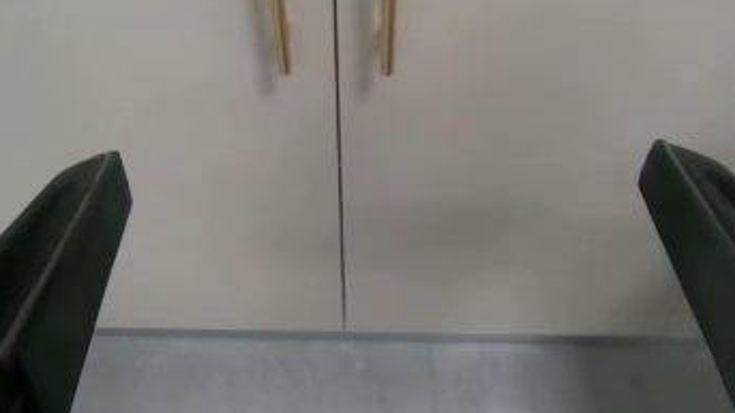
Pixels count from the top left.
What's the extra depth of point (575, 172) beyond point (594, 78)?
9.0 cm.

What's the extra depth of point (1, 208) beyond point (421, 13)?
16.1 cm.

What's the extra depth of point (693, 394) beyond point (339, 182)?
29.6 cm.

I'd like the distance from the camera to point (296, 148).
62.8 cm.

